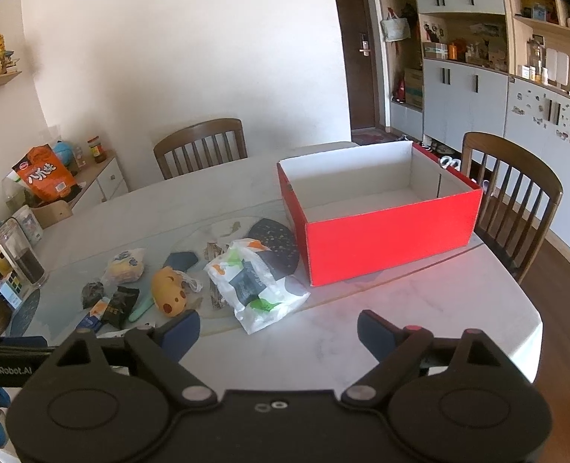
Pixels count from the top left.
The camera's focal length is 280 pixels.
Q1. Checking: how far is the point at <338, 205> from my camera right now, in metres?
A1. 0.545 metres.

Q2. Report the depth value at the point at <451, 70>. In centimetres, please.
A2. 176.1 centimetres.

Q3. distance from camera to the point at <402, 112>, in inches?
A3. 107.8 inches.

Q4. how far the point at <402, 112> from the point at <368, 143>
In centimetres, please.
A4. 57.6 centimetres.

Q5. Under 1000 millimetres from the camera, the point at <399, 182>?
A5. Yes.

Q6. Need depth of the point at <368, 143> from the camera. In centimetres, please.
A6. 285.0 centimetres.

